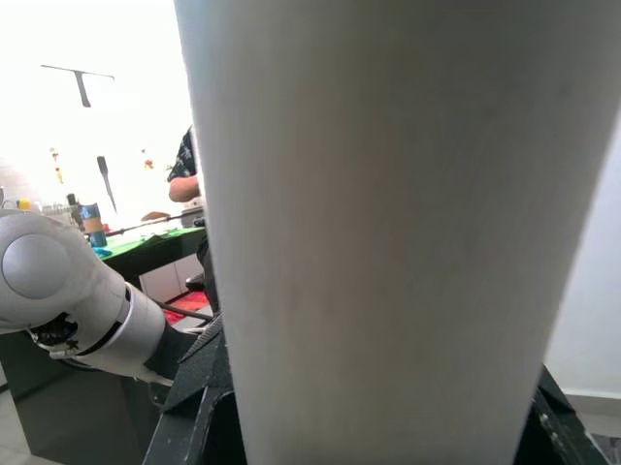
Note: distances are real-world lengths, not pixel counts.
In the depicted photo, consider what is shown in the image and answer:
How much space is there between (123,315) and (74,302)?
40 mm

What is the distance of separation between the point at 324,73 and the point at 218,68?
0.013m

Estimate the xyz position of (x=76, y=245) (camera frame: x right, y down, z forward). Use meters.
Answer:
(-0.156, 0.010, 0.260)

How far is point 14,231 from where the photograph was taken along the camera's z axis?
0.236m

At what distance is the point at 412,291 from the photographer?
1.85 inches

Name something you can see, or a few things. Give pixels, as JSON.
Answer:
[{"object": "green desk", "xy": [147, 243]}, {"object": "person", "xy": [185, 170]}]

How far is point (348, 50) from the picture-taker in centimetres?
4.0

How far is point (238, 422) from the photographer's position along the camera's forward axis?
0.215 feet

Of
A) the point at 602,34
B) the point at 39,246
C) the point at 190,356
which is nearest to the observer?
the point at 602,34

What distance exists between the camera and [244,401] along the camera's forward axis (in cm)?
6.1

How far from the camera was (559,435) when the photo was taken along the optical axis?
0.061 metres

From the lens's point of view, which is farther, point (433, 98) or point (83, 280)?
point (83, 280)

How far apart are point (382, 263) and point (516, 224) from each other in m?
0.016

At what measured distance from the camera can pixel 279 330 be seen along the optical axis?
0.178 feet

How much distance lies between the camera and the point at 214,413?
0.062m

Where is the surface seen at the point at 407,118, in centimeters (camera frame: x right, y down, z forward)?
(1.0, -1.2, 4.1)

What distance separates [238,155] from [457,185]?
0.025m

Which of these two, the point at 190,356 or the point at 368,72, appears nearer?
the point at 368,72
